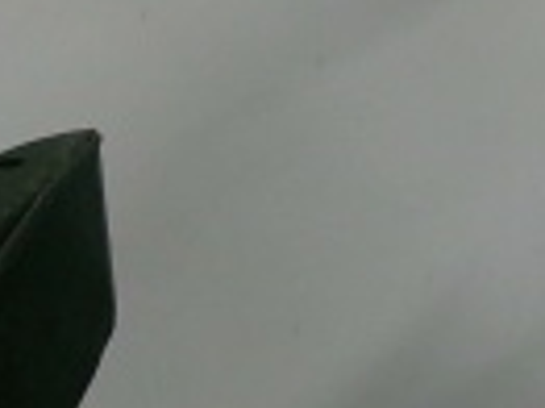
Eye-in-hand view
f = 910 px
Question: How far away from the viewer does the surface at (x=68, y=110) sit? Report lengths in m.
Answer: 0.185m

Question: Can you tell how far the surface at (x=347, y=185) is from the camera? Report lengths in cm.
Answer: 16.7cm

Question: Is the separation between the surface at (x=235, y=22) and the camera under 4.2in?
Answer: Nope

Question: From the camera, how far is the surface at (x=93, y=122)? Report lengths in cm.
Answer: 18.2cm

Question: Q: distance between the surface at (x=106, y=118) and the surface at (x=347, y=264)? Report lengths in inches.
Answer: 2.3in

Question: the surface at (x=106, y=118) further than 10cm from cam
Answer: Yep

